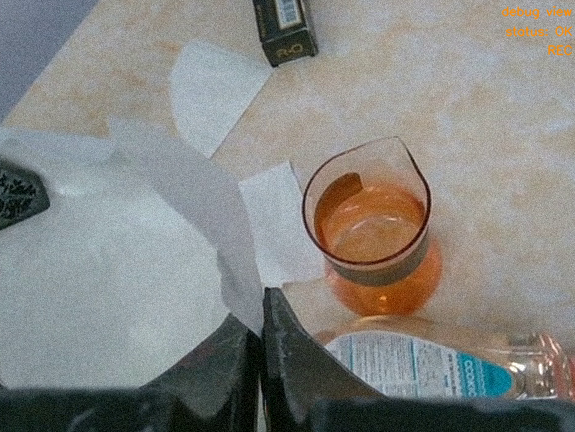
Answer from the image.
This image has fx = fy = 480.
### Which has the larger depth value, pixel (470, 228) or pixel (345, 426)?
Pixel (470, 228)

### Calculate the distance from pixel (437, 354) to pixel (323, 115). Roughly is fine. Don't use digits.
Twenty-four centimetres

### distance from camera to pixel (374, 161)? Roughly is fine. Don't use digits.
Twenty-nine centimetres

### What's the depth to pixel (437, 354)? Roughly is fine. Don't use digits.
Thirty centimetres

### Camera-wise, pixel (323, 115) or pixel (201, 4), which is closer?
Pixel (323, 115)

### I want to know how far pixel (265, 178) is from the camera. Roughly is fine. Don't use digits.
Forty-four centimetres

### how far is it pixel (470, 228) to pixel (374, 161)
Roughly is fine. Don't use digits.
Thirteen centimetres

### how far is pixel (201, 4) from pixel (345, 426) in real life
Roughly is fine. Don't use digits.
Fifty-eight centimetres

